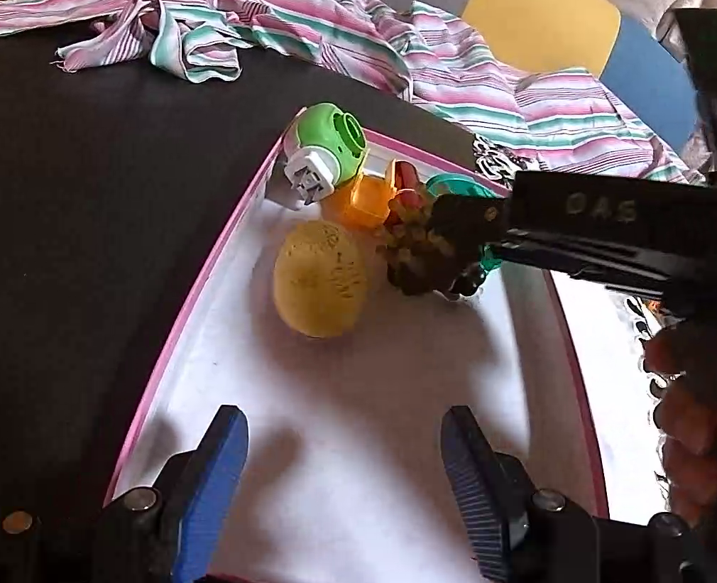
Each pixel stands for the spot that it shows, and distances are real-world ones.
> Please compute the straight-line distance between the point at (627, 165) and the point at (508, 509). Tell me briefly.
approx 84.4 centimeters
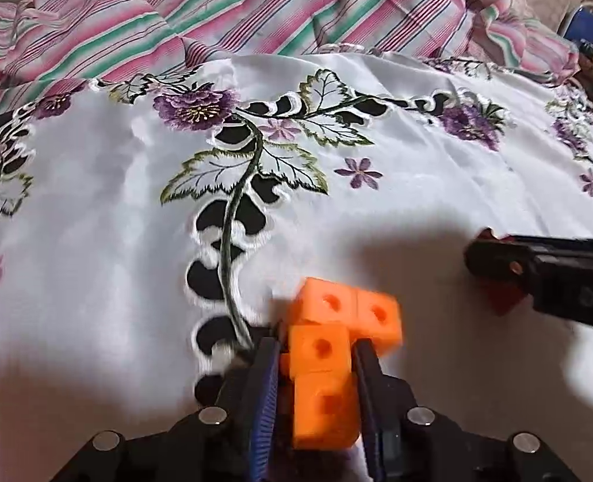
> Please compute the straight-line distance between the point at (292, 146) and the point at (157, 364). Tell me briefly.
approx 15.2 centimeters
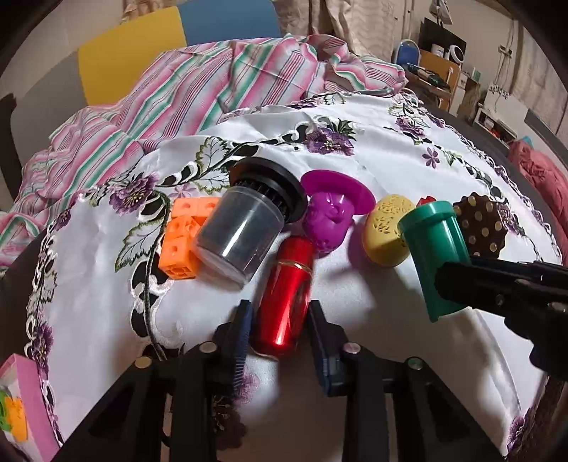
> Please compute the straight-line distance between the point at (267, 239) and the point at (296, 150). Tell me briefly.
approx 14.9 centimeters
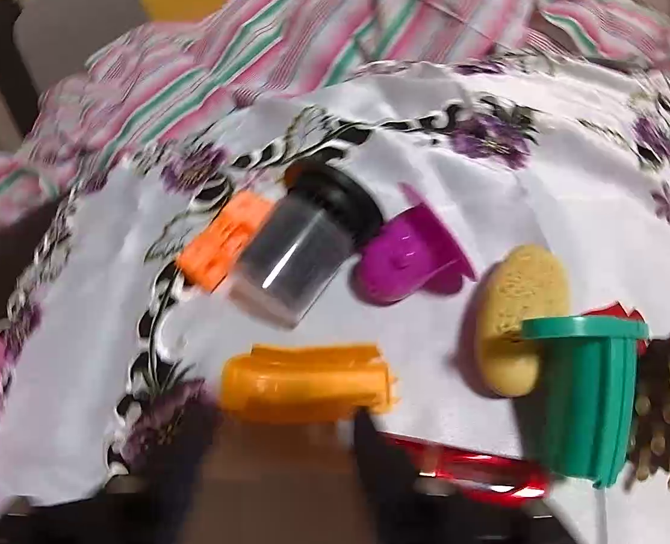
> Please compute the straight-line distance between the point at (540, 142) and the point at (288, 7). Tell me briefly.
approx 44.6 centimeters
